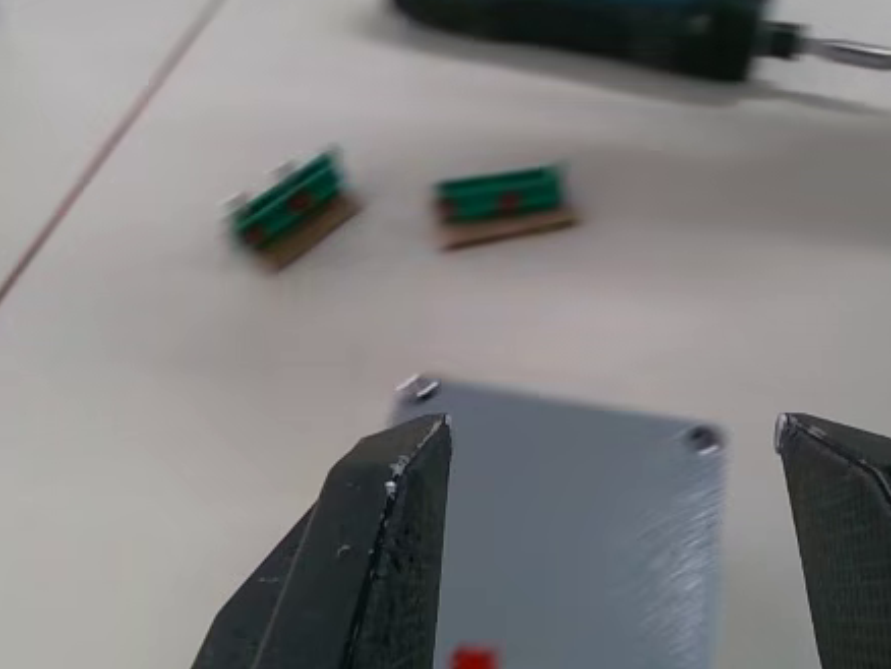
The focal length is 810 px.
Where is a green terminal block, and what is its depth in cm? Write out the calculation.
Position in the image: (298, 214)
Endpoints: (242, 243), (343, 178)
Size in pixels = √((343 - 242)² + (243 - 178)²) = 120 px
True size ≈ 4.5 cm
Distance = focal length × true size / size in pixels = 810 × 4.5 / 120 = 30.4 cm
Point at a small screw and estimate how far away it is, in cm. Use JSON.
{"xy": [704, 438], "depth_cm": 18.0}
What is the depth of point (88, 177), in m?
0.313
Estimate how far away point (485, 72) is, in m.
0.350
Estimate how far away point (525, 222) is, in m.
0.290
